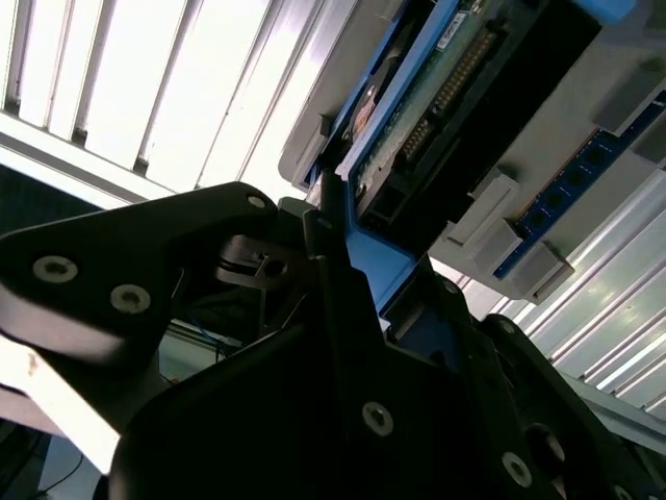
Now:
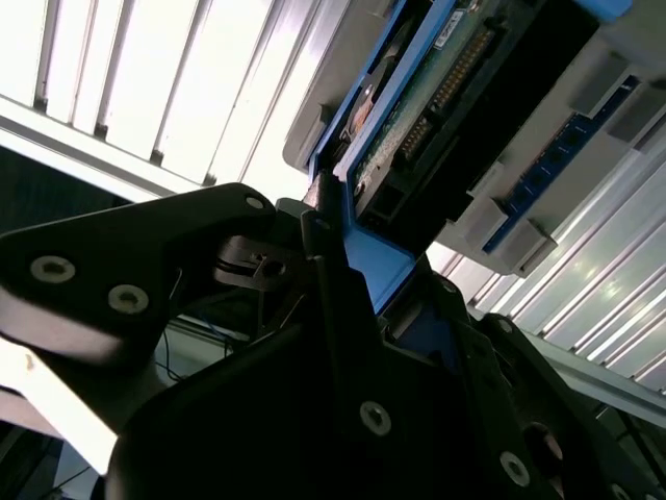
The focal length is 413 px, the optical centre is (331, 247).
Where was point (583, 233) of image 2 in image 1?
[601, 256]
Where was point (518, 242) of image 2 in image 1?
[531, 266]
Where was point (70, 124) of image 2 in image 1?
[45, 128]
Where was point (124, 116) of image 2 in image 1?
[105, 121]
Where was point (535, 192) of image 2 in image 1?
[552, 214]
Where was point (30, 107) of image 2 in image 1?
[2, 109]
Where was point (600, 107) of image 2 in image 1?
[629, 125]
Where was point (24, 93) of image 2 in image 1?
out of view
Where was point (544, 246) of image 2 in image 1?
[560, 271]
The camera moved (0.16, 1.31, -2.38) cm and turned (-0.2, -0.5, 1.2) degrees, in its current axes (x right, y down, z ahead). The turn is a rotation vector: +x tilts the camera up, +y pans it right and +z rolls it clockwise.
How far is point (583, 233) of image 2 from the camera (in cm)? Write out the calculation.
In image 1: (601, 256)
Lens distortion: small
Without the rotation = (601, 256) rotated by (0.2, 0.5, -1.2) degrees = (606, 249)
Shift in x = 606 - 583 = 23 px
Pixels from centre = 606 - 331 = 275 px
Depth = (focal length · move right - pixels from centre · move ahead) / shift = (413 · 0.16 - 275 · (-2.38)) / 23 = (66.08 - (-654.5)) / 23 = 720.58 / 23 = 31.3 cm
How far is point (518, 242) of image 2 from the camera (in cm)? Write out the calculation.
In image 1: (531, 266)
Lens distortion: small
Without the rotation = (531, 266) rotated by (0.2, 0.5, -1.2) degrees = (536, 260)
Shift in x = 536 - 518 = 18 px
Pixels from centre = 536 - 331 = 205 px
Depth = (focal length · move right - pixels from centre · move ahead) / shift = (413 · 0.16 - 205 · (-2.38)) / 18 = (66.08 - (-487.9)) / 18 = 553.98 / 18 = 30.8 cm
